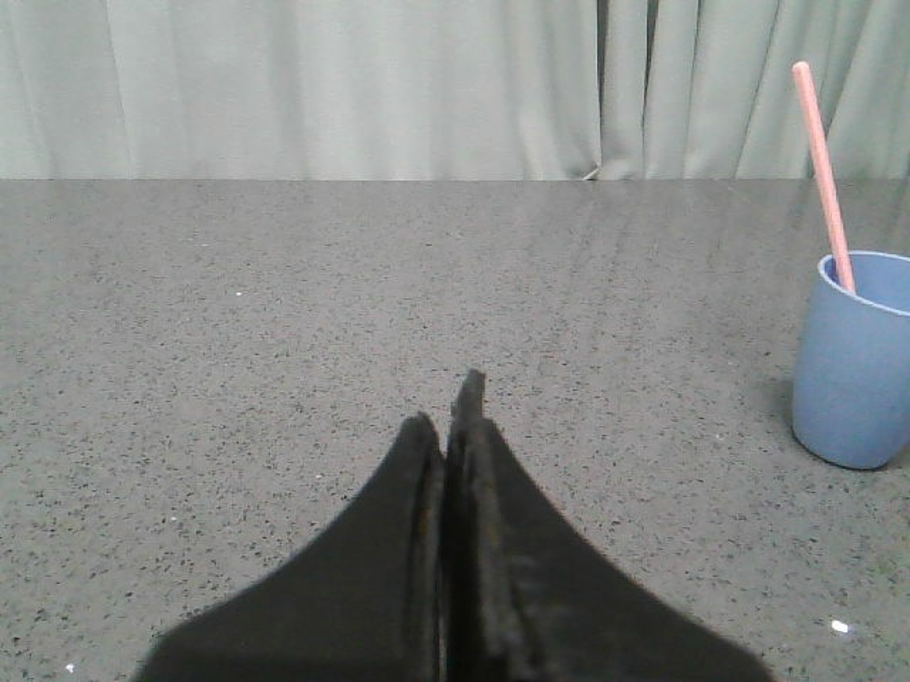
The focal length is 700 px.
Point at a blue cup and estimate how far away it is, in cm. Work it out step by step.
Pixel: (850, 377)
Edge pixels: (850, 252), (850, 466)
Span in the image = 466 - 252 = 214 px
Physical span ~ 12.0 cm
Depth = focal length * physical span / span in the image = 700 * 12.0 / 214 = 39.3 cm
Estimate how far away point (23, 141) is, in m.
0.736
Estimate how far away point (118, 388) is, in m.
0.434
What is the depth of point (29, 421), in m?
0.403
